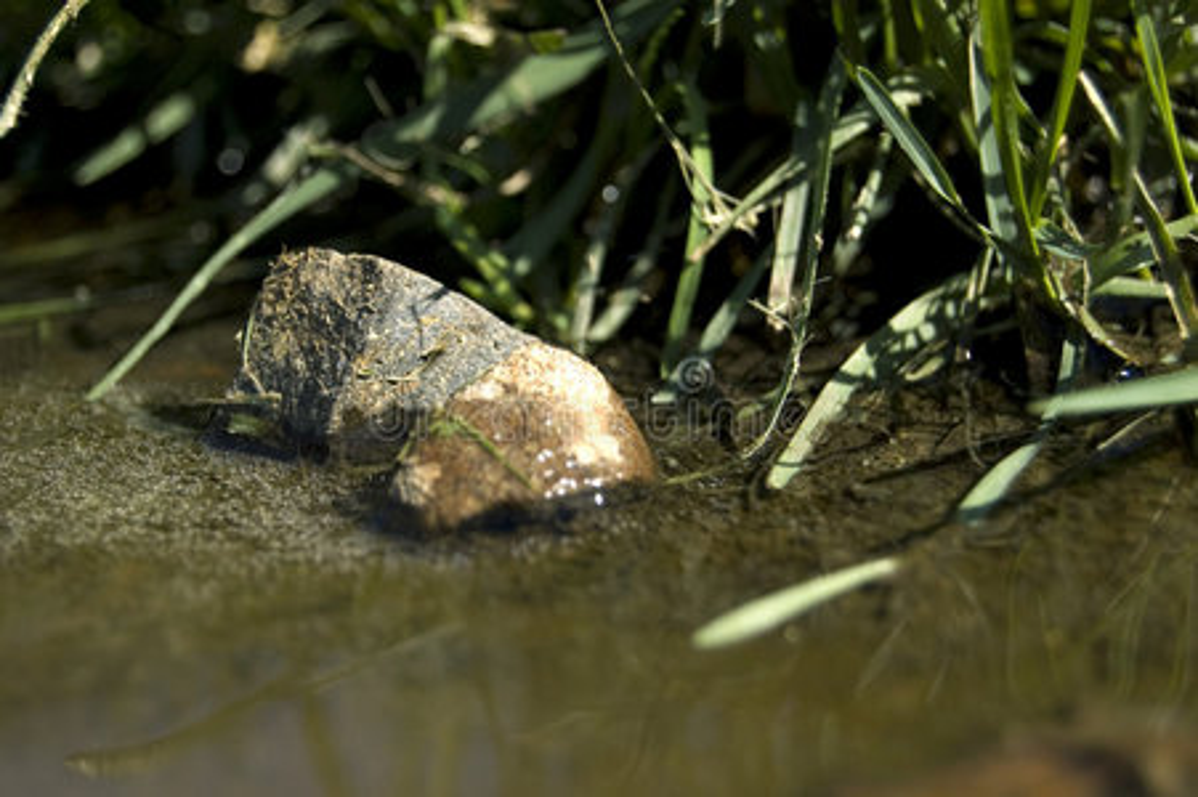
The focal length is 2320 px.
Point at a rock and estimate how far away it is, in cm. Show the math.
Location: (426, 389)
Opposite edges: (251, 320), (654, 474)
Apparent size = sqrt((654 - 251)**2 + (474 - 320)**2) = 431 px
Actual size ~ 10.1 cm
Distance = focal length * actual size / apparent size = 2320 * 10.1 / 431 = 54.4 cm
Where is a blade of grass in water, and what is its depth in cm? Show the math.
Location: (803, 229)
Opposite edges: (755, 452), (835, 59)
Apparent size = sqrt((835 - 755)**2 + (452 - 59)**2) = 401 px
Actual size ~ 9.9 cm
Distance = focal length * actual size / apparent size = 2320 * 9.9 / 401 = 57.3 cm
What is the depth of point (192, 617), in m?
0.475
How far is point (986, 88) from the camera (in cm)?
53.5
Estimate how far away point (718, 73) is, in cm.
62.6
